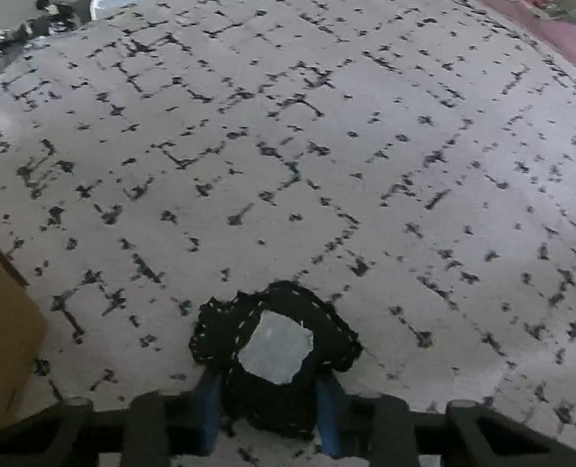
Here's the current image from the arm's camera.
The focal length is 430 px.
The patterned bedspread @ [333, 148] has a depth from the camera of 21.0 cm.
Point [248, 11] has a depth from the camera of 26.5 cm.
Point [253, 279] has a depth from the camera of 17.0 cm.
Point [317, 45] has a depth from the camera of 25.1 cm.
